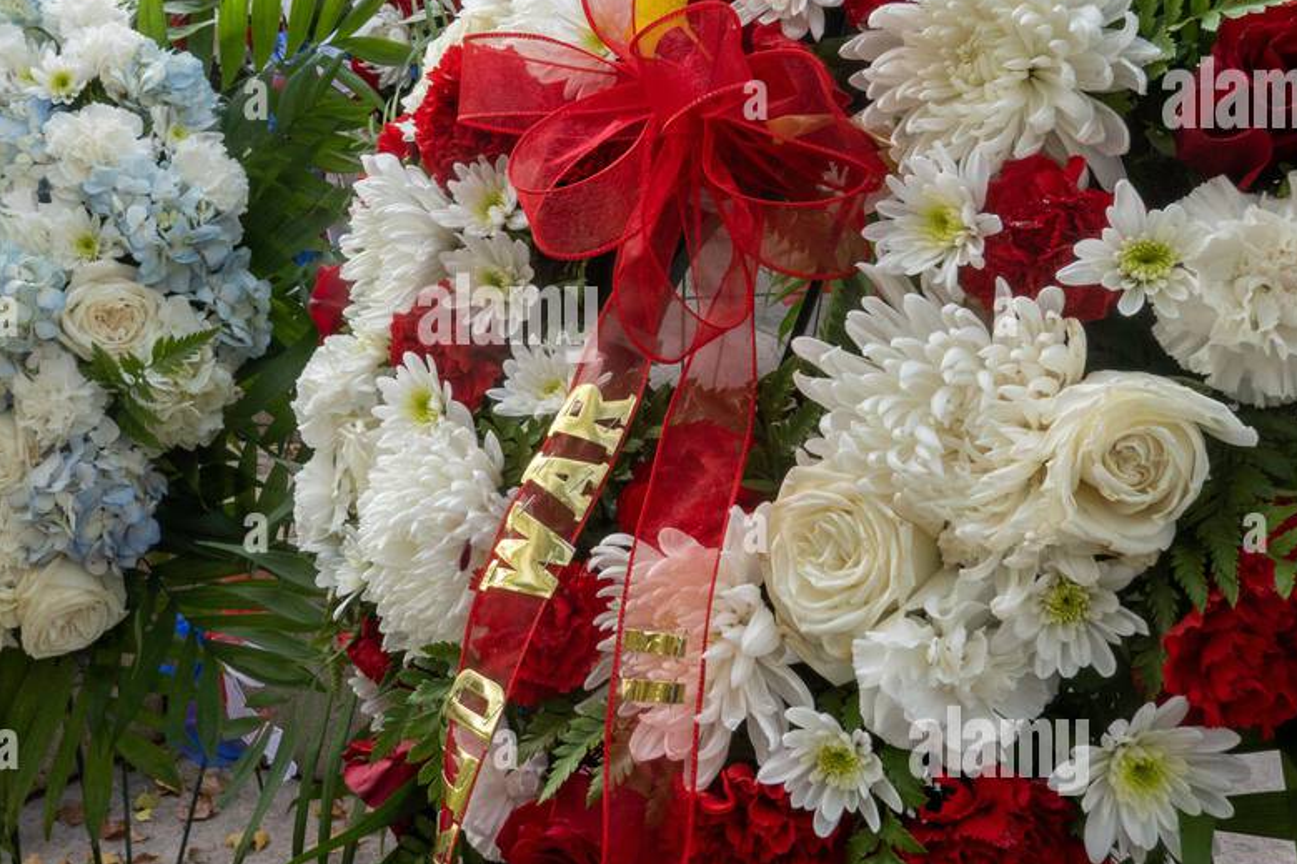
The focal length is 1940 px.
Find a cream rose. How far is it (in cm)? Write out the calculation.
Pixel: (839, 563)
Endpoints: (829, 463), (848, 680)
Span in the image = sqrt((848 - 829)^2 + (680 - 463)^2) = 218 px
True span: about 8.7 cm
Distance from the camera = focal length * true span / span in the image = 1940 * 8.7 / 218 = 77.4 cm
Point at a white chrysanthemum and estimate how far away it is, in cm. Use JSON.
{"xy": [1014, 45], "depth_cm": 79.2}
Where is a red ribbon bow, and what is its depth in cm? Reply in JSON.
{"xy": [683, 293], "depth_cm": 87.8}
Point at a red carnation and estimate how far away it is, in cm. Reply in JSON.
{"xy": [998, 861], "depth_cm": 76.0}
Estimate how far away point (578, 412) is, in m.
0.868
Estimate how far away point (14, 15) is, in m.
1.285
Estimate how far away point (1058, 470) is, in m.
0.737
